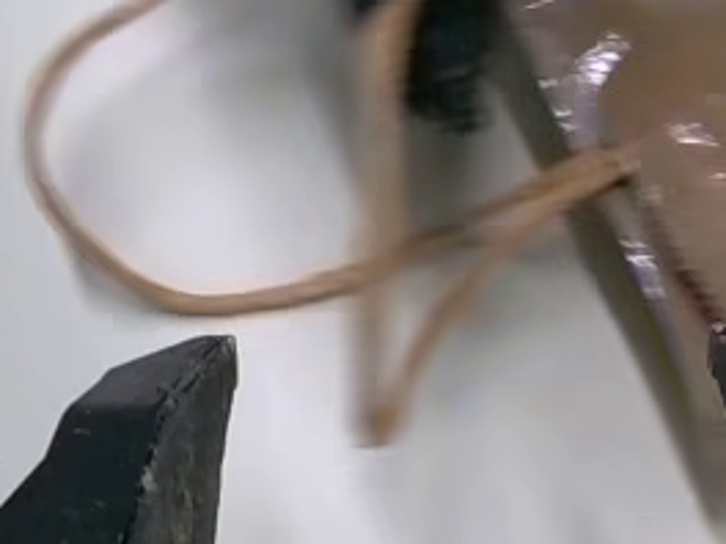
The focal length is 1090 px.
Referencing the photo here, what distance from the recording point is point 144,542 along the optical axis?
0.229ft

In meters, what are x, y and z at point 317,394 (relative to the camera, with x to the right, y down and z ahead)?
(-0.008, 0.021, 0.183)

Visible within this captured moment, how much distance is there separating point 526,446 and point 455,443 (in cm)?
1.2

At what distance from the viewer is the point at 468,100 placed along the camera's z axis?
0.589 ft

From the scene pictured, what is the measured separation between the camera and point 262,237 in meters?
0.195

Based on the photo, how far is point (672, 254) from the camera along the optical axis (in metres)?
0.198

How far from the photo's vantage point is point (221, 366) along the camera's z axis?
9.7 cm

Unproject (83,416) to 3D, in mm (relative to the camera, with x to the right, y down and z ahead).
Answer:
(-20, 10, 78)

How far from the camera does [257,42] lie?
0.214 m

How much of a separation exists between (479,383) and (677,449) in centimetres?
3.6

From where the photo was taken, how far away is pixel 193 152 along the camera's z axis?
0.664 ft

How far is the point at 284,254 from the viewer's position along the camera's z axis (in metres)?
0.194

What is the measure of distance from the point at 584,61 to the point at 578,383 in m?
0.064

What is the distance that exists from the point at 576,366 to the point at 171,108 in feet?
0.292

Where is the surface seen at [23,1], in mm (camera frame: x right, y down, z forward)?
(-68, -54, 216)

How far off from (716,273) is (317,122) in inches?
3.09

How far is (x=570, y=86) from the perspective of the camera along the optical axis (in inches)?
8.23

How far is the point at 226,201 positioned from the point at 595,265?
0.068 meters
